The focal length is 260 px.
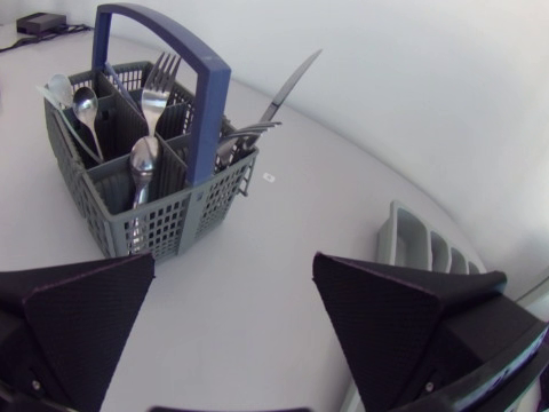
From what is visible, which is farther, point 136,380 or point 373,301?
point 136,380

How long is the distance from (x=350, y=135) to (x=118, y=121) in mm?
517

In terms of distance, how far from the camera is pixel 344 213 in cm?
42.2

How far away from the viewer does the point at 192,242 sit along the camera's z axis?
0.880 feet

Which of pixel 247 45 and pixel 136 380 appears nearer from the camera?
pixel 136 380

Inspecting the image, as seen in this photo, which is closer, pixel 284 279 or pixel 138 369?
pixel 138 369

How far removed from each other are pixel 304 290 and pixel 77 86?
37.0cm

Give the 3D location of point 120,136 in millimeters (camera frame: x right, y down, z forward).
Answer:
(-166, -75, 240)

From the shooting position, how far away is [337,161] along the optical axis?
51.4 centimetres

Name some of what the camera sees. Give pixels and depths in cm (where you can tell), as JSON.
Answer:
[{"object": "organizer", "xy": [429, 245], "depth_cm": 37.1}, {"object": "knife", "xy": [289, 85]}, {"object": "basket", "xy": [150, 172], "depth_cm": 19.7}]

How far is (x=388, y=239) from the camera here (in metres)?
0.351

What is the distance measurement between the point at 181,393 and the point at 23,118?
0.482 m

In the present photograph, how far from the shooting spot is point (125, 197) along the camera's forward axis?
0.210 m

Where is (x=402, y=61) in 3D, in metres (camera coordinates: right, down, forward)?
(0.286, -0.299, 0.447)

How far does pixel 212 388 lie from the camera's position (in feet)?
0.642

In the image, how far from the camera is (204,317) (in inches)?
9.38

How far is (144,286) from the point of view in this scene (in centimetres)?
8.6

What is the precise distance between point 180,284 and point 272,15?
0.553 m
